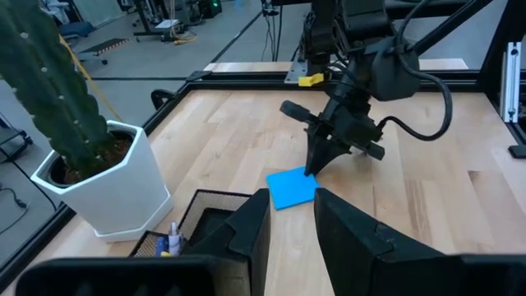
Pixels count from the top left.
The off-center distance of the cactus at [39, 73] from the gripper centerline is 24 cm left.
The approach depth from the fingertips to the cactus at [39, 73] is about 18 cm.
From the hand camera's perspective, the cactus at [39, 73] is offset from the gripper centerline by 4 cm up.
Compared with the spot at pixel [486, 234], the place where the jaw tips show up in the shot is higher.
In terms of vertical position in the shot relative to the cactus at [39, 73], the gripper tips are further down.
